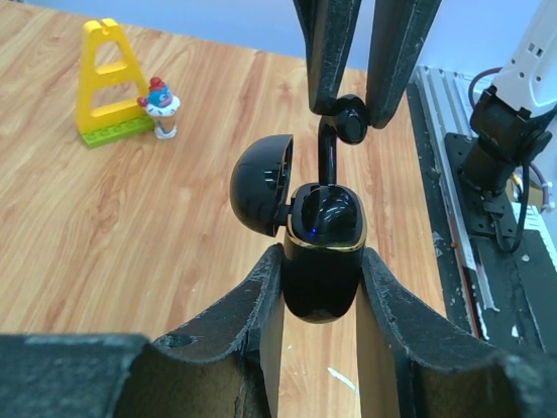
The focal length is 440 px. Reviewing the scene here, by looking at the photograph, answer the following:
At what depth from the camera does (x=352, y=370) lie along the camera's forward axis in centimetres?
39.3

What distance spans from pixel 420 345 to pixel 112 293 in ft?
1.288

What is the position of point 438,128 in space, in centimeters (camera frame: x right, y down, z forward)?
(25.5, -12.8, 67.0)

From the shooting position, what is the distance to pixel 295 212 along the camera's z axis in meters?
0.115

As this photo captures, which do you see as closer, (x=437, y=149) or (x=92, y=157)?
(x=92, y=157)

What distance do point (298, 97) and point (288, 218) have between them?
582mm

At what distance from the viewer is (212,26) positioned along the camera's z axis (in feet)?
2.592

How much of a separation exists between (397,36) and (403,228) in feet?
1.367

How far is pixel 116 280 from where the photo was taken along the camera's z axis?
16.86 inches

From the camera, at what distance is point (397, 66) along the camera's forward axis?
0.414 feet

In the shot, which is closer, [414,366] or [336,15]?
[414,366]

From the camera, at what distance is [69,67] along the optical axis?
2.115 ft

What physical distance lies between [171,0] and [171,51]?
12.5cm

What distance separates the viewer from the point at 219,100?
0.640 m

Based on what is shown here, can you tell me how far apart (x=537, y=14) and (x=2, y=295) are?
1.883ft

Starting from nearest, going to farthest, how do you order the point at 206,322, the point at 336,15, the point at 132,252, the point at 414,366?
the point at 414,366 < the point at 206,322 < the point at 336,15 < the point at 132,252

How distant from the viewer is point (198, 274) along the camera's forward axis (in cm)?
44.3

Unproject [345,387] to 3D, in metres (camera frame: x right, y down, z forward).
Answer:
(0.060, 0.157, 0.382)

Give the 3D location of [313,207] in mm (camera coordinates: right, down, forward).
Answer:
(9, 0, 116)

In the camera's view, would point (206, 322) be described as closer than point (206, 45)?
Yes

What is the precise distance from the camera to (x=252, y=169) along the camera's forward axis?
117 mm

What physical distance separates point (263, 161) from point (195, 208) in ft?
1.279

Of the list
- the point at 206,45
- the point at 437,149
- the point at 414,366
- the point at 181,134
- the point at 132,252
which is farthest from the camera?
the point at 206,45
